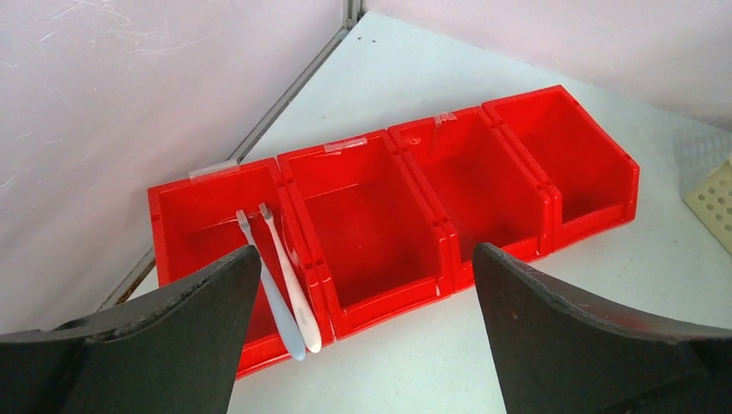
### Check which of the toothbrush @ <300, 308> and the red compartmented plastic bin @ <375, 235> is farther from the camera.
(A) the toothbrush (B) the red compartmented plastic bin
(B) the red compartmented plastic bin

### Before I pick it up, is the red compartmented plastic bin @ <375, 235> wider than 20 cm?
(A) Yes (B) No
(B) No

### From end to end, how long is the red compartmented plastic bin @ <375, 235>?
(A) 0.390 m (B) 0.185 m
(B) 0.185 m

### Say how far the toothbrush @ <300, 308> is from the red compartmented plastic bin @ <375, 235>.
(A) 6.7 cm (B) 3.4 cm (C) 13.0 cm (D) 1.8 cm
(C) 13.0 cm

